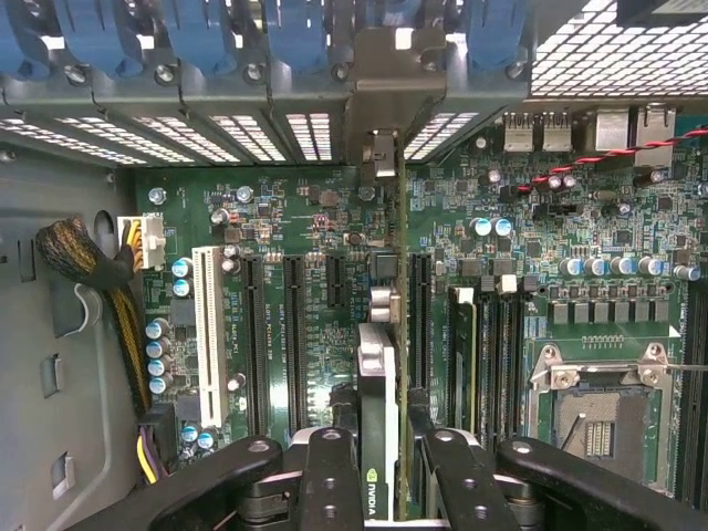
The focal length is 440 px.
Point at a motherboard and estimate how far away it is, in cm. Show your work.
Position in the image: (547, 295)
Opposite edges: (144, 280), (686, 317)
Span in pixels = sqrt((686 - 144)^2 + (317 - 280)^2) = 543 px
Physical span: about 27.5 cm
Distance from the camera = focal length * physical span / span in pixels = 440 * 27.5 / 543 = 22.3 cm
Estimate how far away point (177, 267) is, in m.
0.204
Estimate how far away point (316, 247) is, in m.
0.213
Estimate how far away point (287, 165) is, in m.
0.208
